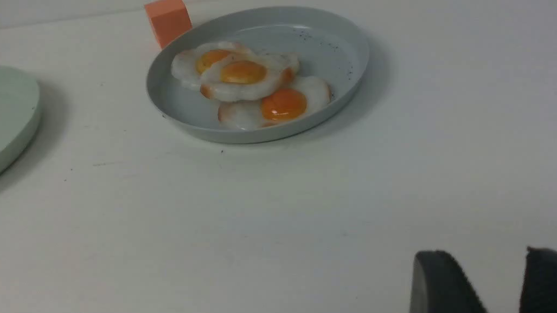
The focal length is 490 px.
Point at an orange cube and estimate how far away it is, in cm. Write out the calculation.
Location: (168, 17)
Endpoints: (152, 27), (188, 13)
Size in the image = √((188 - 152)² + (27 - 13)²) = 39 px
True size ≈ 3.7 cm
Distance = focal length × true size / size in the image = 490 × 3.7 / 39 = 46.5 cm
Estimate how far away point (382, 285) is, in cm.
27.0
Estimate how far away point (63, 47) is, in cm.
52.0
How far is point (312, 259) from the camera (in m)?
0.288
